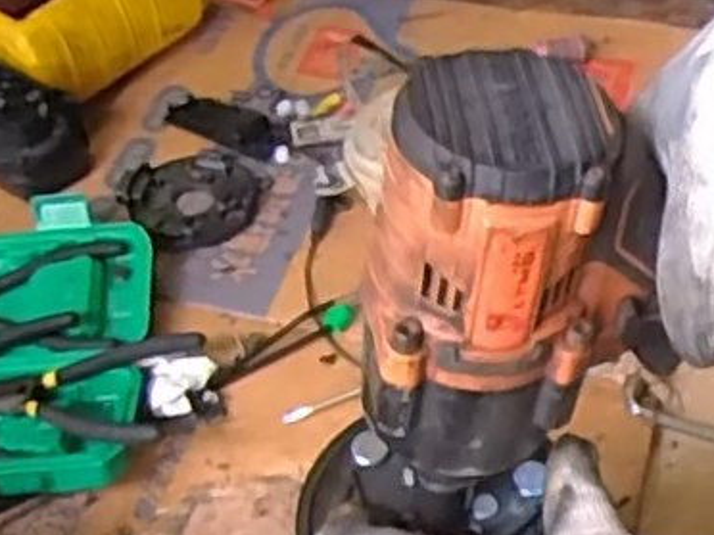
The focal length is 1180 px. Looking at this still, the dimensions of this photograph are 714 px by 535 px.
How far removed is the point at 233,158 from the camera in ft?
2.922

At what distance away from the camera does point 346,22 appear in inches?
39.85

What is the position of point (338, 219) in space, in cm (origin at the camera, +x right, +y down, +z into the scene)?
(-1.2, -3.4, 83.7)

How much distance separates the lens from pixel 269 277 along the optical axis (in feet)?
2.691

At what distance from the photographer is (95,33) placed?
2.936 ft

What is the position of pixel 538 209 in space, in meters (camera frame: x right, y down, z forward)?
(0.050, -0.016, 0.321)

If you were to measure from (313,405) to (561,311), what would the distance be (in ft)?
1.312

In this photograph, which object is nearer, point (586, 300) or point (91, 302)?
point (586, 300)

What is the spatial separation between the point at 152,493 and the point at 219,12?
1.452 ft

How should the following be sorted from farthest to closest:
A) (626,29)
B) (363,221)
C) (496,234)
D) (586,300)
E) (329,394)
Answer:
(626,29) > (363,221) > (329,394) > (586,300) > (496,234)

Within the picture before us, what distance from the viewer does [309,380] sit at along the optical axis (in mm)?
756

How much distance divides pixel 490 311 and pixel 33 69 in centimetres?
61.2

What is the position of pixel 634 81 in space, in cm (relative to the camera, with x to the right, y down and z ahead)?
(22.3, -15.0, 94.2)

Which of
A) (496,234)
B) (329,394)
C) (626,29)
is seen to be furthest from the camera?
(626,29)

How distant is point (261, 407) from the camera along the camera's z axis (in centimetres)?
74.4

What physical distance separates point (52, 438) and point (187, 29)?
15.80 inches

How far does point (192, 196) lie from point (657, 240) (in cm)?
55.6

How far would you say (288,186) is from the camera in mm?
879

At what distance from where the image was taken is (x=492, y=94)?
13.37 inches

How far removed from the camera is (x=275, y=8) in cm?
100.5

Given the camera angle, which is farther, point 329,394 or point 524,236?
point 329,394

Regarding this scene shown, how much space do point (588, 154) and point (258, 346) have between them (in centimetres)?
47.4

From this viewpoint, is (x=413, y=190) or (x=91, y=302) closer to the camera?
(x=413, y=190)
